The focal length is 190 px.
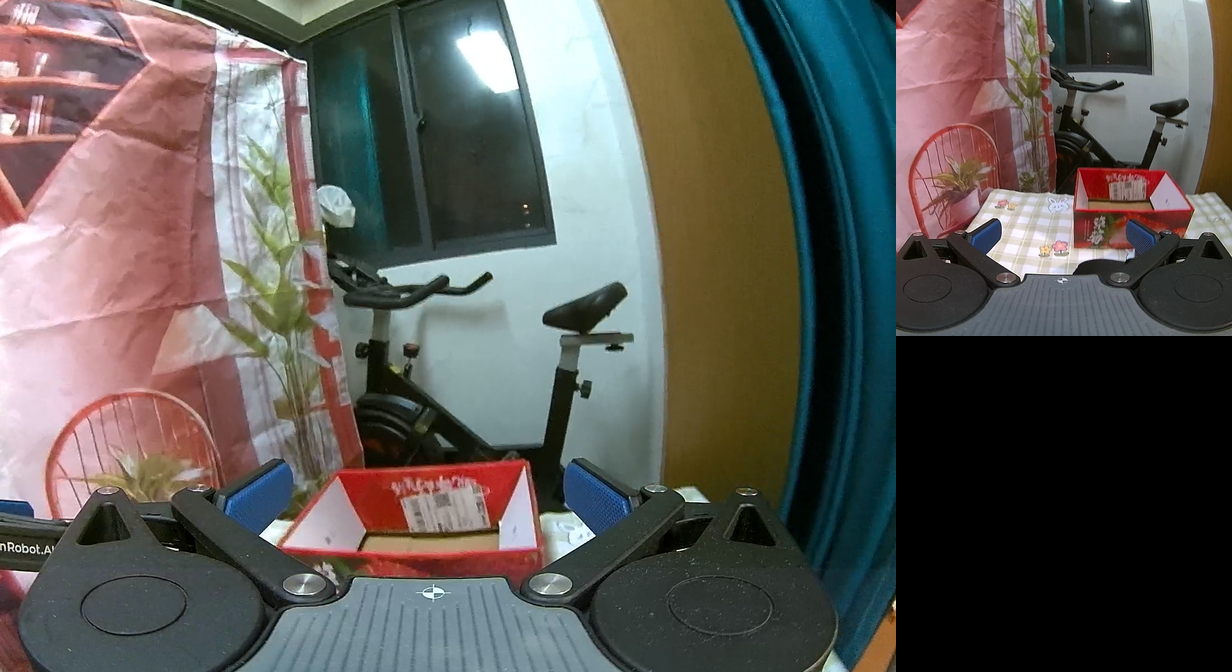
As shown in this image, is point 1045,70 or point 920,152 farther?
point 1045,70

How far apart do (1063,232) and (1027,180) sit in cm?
51.7

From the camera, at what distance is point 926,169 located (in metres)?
0.456

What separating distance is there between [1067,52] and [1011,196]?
136.1 cm

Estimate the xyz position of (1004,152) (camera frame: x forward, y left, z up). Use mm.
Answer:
(803, 255, 68)

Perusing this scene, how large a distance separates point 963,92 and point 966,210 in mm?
409

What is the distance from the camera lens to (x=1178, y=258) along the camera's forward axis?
81 millimetres

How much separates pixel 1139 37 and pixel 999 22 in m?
1.113

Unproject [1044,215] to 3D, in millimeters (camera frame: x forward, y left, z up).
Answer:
(615, 63, -154)

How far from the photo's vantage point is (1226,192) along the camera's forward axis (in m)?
0.698

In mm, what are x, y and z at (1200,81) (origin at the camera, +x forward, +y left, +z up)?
(876, -826, 533)

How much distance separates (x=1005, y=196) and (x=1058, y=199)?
207 mm

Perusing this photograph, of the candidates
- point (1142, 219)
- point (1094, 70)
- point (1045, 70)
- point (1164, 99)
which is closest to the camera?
point (1142, 219)

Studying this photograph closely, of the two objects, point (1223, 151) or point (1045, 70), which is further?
point (1045, 70)

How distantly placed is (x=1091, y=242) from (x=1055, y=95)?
114.7 centimetres

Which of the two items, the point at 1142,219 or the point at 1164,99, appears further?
the point at 1164,99

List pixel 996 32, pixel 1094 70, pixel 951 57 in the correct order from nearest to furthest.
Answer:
1. pixel 951 57
2. pixel 996 32
3. pixel 1094 70

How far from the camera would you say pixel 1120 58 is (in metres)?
1.305

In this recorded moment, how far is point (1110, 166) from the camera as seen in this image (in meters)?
1.255

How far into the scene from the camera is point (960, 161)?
0.583 meters

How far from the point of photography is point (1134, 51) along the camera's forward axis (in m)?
1.242

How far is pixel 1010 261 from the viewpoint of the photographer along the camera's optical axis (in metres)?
0.440

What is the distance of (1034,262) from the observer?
441 mm
